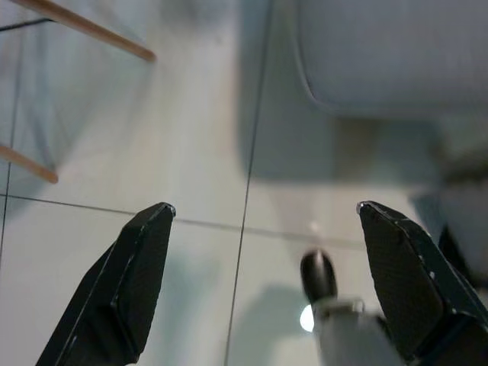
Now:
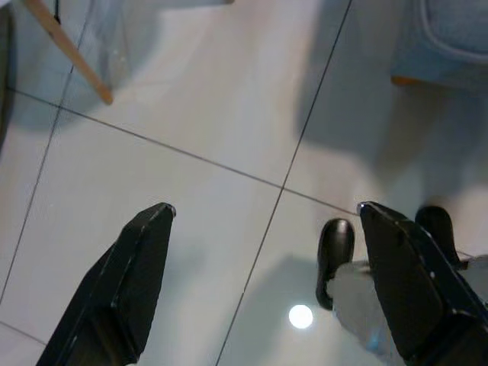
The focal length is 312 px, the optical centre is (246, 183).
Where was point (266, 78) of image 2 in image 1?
[203, 126]
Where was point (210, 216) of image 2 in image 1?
[178, 272]
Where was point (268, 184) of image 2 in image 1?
[226, 228]
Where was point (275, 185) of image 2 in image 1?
[234, 227]
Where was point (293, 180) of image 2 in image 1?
[251, 218]
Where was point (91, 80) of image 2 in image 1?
[29, 165]
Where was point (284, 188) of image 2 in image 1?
[245, 228]
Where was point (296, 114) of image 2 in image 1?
[239, 155]
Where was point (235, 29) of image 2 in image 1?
[164, 86]
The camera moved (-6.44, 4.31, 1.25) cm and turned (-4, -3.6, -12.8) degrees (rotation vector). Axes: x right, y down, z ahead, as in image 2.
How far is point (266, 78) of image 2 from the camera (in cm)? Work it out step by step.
Match in image 1: (203, 126)
Lens distortion: small
Without the rotation = (203, 126) rotated by (4, 3.6, 12.8) degrees = (238, 98)
Shift in x = 238 - 266 = -28 px
Pixels from centre = 238 - 246 = -8 px
Depth = (focal length * move right - pixels from centre * move ahead) / shift = (312 * (-6.44) - (-8) * 1.25) / (-28) = (-2009.28 - (-10)) / (-28) = -1999.28 / (-28) = 71.4 cm
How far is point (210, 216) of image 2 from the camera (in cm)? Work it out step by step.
Match in image 1: (178, 272)
Lens distortion: small
Without the rotation = (178, 272) rotated by (4, 3.6, 12.8) degrees = (184, 234)
Shift in x = 184 - 210 = -26 px
Pixels from centre = 184 - 246 = -62 px
Depth = (focal length * move right - pixels from centre * move ahead) / shift = (312 * (-6.44) - (-62) * 1.25) / (-26) = (-2009.28 - (-77.5)) / (-26) = -1931.78 / (-26) = 74.3 cm
